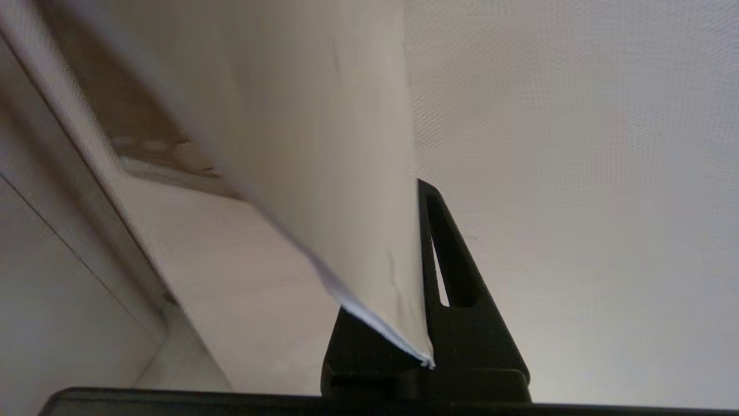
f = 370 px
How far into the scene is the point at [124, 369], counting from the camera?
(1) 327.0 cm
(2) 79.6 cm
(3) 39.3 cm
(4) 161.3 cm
(2)
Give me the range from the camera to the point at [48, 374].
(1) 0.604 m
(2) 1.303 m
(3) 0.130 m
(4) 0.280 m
(1)
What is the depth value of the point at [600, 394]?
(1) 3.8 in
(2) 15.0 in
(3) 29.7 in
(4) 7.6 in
(2)
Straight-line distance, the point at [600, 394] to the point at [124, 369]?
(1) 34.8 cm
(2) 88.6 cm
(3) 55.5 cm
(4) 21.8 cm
(2)
